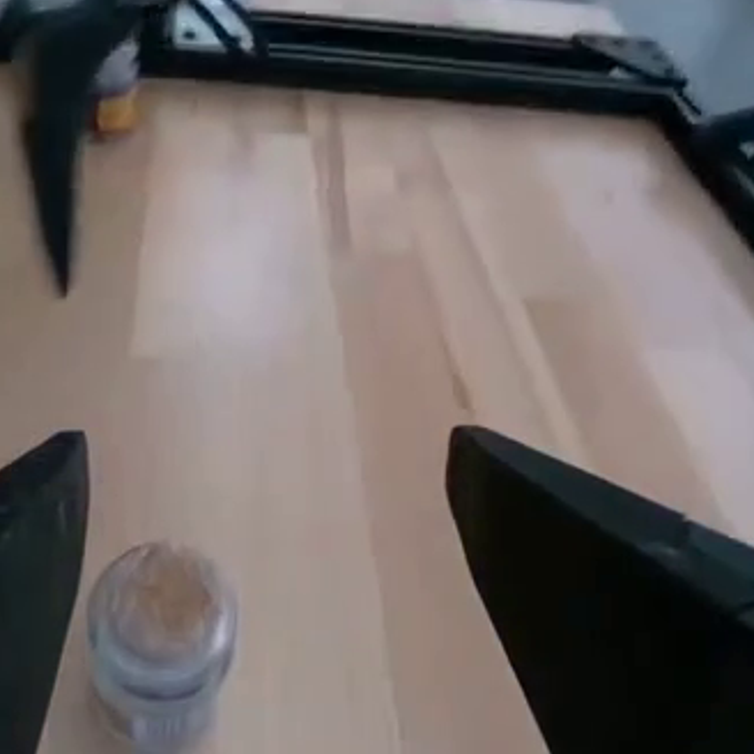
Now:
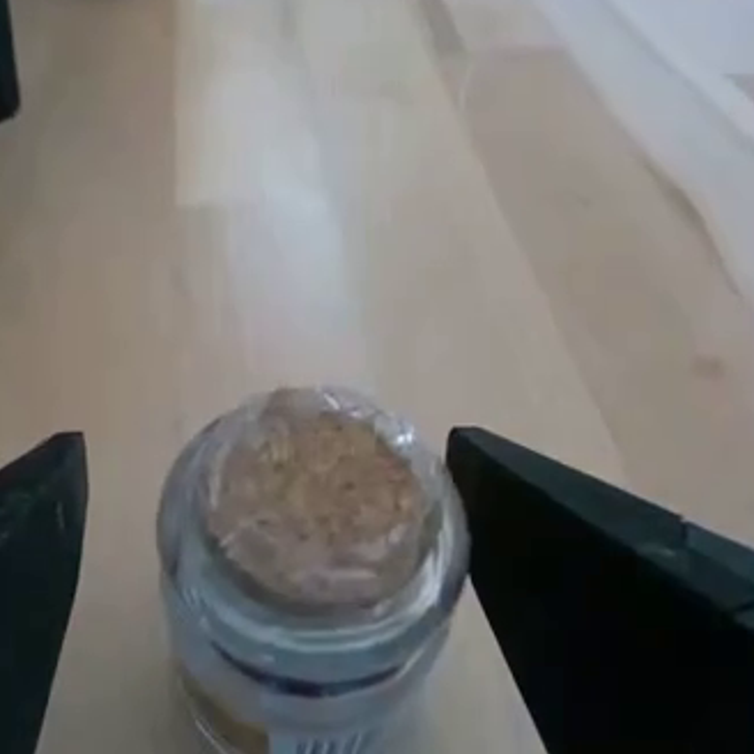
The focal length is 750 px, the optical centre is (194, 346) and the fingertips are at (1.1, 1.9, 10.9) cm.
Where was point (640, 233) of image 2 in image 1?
[429, 416]
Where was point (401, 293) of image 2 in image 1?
[264, 445]
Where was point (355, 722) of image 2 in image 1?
[175, 716]
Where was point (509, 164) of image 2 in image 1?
[358, 350]
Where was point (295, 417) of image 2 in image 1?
[165, 563]
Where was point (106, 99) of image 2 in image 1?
[90, 254]
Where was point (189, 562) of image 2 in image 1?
[101, 633]
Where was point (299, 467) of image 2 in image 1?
[159, 590]
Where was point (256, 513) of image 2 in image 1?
[135, 613]
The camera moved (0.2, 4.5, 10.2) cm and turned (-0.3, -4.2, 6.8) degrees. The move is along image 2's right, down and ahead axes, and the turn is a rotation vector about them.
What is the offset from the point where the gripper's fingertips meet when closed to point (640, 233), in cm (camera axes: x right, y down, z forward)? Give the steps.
In image 1: (429, 416)
Lens distortion: small
Without the rotation = (429, 416) rotated by (0.3, 4.2, -6.8) degrees = (497, 381)
Disparity in y = 381 − 233 = 148 px
Pixels from centre = 381 − 346 = 35 px
Depth = (focal length × move down − pixels from centre × move ahead) ÷ disparity = (750 × 4.5 − 35 × 10.2) ÷ 148 = (3375 − 357) ÷ 148 = 3018 ÷ 148 = 20.4 cm
Right of the camera ≈ 12.3 cm
Down from the camera ≈ -3.1 cm
Offset = (right, down, depth) − fingertips = (12.3, -3.1, 20.4) − (1.1, 1.9, 10.9) = (11.2, -5.0, 9.5) cm
Would closing now pinch that exact spot? no
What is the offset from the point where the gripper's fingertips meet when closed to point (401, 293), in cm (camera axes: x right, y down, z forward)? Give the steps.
In image 1: (264, 445)
Lens distortion: small
Without the rotation = (264, 445) rotated by (0.3, 4.2, -6.8) degrees = (331, 430)
Disparity in y = 430 − 293 = 137 px
Pixels from centre = 430 − 346 = 84 px
Depth = (focal length × move down − pixels from centre × move ahead) ÷ disparity = (750 × 4.5 − 84 × 10.2) ÷ 137 = (3375 − 856.8) ÷ 137 = 2518.2 ÷ 137 = 18.4 cm
Right of the camera = (x − centre x) × depth ÷ focal length = (401 − 194) × 18.4 ÷ 750 = 5.1 cm
Down from the camera = (y − centre y) × depth ÷ focal length = (293 − 346) × 18.4 ÷ 750 = -1.3 cm
Offset = (right, down, depth) − fingertips = (5.1, -1.3, 18.4) − (1.1, 1.9, 10.9) = (4.0, -3.2, 7.5) cm
Would closing now pinch that exact spot? no
